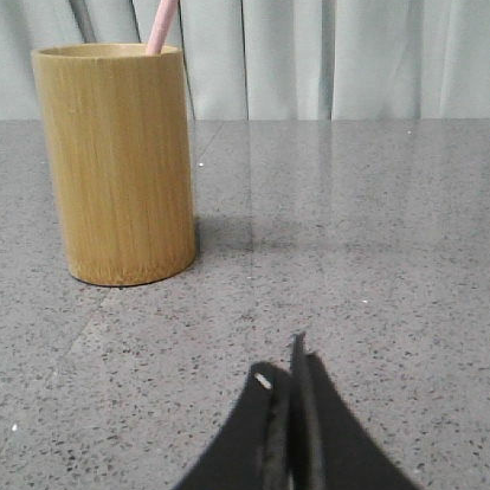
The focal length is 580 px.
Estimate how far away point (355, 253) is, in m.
0.380
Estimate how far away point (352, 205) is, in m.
0.463
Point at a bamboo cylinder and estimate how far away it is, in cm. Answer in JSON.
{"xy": [122, 160], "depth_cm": 31.5}
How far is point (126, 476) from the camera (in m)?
0.213
